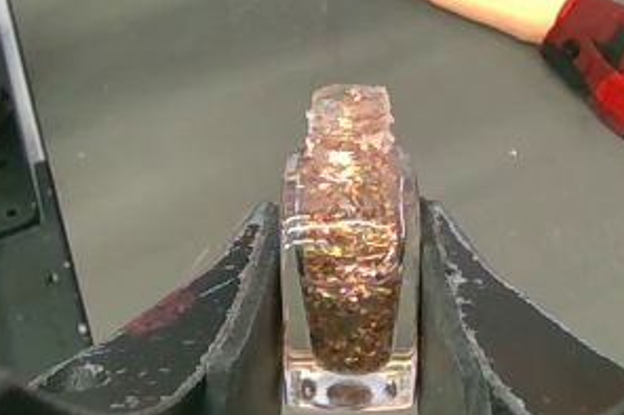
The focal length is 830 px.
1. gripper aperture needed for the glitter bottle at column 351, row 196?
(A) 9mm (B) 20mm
(B)
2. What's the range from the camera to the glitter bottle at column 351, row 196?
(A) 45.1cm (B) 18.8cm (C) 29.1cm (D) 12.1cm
(D)
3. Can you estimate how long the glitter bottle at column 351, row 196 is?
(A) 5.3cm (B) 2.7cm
(A)
